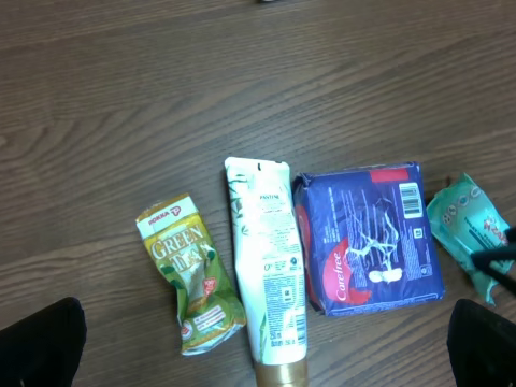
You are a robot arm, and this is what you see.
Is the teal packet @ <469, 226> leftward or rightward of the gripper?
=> Right
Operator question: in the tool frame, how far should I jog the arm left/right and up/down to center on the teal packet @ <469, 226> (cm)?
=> 19.9 centimeters right and 10.1 centimeters down
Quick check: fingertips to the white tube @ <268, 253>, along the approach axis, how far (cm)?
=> 19.1 centimeters
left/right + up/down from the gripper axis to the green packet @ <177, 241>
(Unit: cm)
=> 7.1 centimeters left and 9.6 centimeters down
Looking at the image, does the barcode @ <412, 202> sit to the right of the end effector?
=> Yep
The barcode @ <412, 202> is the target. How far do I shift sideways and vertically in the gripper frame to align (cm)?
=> 13.9 centimeters right and 7.5 centimeters down
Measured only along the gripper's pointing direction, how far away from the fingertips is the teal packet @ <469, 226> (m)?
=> 0.214 meters
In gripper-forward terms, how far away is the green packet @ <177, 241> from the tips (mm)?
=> 181 millimeters
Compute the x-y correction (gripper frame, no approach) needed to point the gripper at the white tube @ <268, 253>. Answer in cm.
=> 0.7 centimeters right and 11.6 centimeters down
